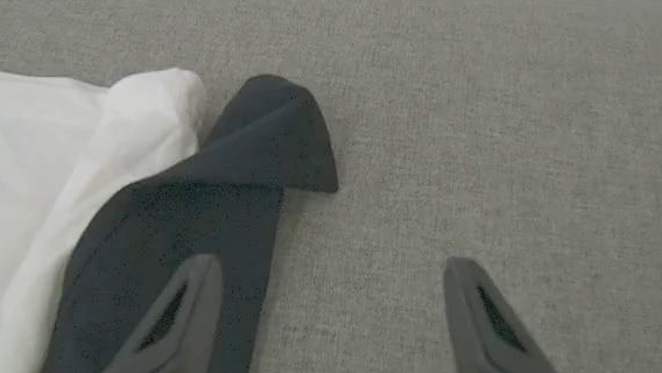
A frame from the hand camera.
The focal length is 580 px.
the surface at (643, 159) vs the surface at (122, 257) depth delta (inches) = 1.8
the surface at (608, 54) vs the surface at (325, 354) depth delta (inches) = 3.3
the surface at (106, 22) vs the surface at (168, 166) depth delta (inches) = 2.3
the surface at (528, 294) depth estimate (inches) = 8.5
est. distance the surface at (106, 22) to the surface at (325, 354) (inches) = 8.0
